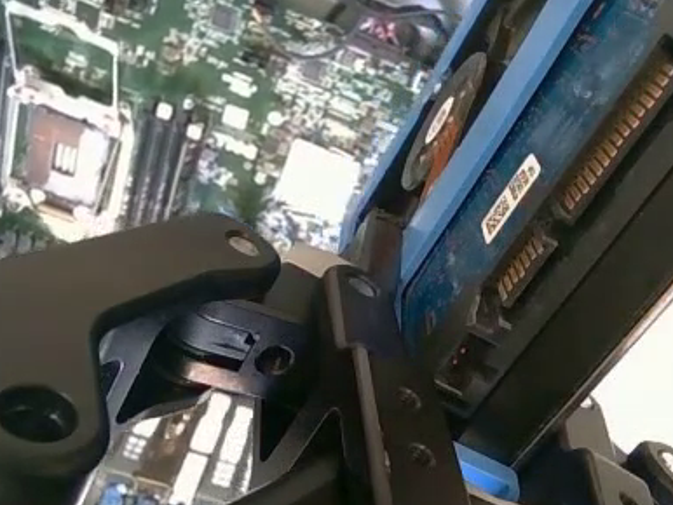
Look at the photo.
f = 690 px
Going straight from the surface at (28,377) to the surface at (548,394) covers 7.4 centimeters.
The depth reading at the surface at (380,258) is 14.0 centimeters.
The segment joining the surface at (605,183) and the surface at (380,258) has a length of 5.3 centimeters.
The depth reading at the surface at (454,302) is 11.6 centimeters.
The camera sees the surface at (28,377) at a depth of 7.2 centimeters.
